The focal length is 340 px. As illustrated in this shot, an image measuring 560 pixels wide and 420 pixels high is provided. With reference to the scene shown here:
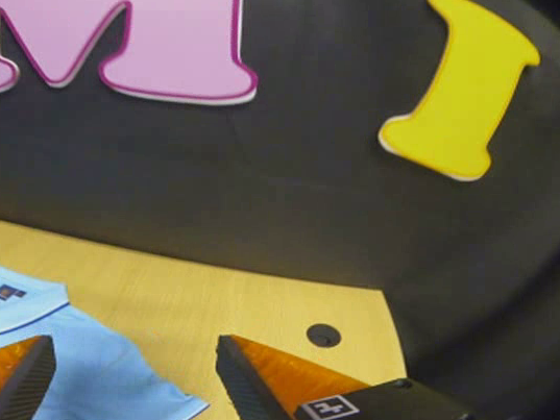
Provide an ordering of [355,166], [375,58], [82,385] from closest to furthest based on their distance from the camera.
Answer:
[82,385] < [375,58] < [355,166]

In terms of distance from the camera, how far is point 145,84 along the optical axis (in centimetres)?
31.5

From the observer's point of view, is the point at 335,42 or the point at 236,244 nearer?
the point at 335,42

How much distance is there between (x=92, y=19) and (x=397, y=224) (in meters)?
0.51

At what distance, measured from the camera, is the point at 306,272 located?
0.57 m

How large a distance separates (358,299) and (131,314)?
1.316 ft

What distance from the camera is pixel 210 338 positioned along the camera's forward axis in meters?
0.41

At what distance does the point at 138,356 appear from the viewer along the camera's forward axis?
326 mm

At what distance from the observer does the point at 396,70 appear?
1.132 ft

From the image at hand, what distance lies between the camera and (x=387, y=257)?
0.56 meters

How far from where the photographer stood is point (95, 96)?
0.31 metres

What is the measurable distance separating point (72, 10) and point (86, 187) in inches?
10.77

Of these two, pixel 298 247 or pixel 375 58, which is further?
pixel 298 247

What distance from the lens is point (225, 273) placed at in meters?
0.55

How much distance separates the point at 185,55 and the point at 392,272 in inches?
20.22

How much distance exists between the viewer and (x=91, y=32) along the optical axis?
0.26m

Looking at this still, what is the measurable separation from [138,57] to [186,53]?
0.168 feet

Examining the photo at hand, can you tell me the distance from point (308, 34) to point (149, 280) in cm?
43.5

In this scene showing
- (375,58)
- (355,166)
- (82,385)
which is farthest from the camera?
(355,166)

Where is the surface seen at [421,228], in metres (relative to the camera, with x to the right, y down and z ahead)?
(0.238, 0.032, 0.516)

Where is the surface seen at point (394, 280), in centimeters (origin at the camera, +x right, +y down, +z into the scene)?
(22.9, 14.3, 60.4)

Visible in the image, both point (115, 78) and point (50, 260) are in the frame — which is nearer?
point (115, 78)

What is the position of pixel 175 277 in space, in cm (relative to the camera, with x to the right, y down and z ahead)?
(-15.9, 12.2, 49.3)
